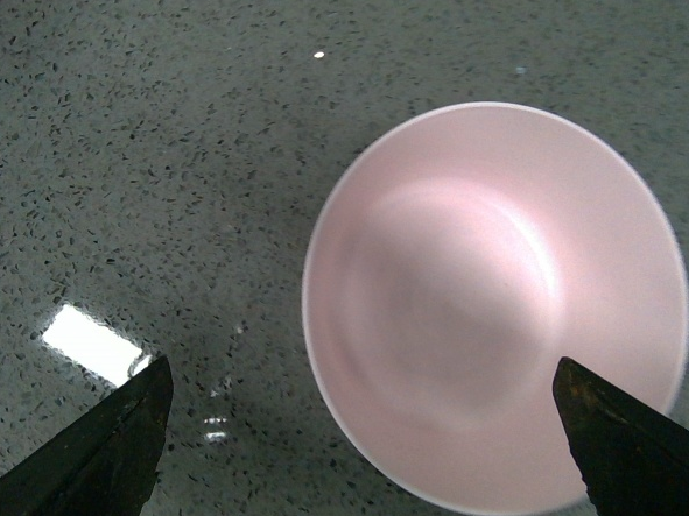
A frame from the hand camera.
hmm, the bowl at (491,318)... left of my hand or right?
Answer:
right
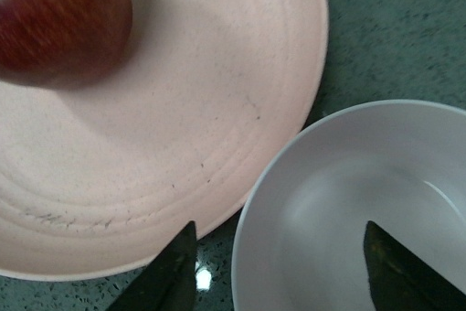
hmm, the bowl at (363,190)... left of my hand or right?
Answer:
right
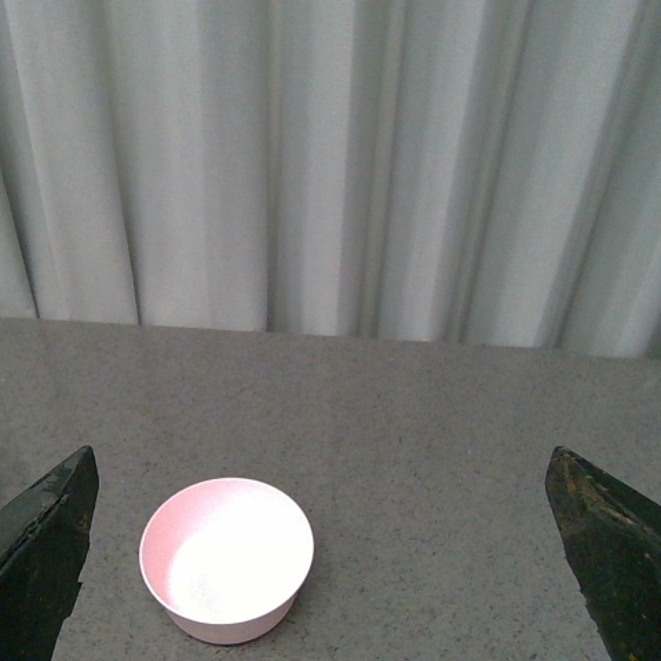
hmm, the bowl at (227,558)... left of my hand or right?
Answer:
left
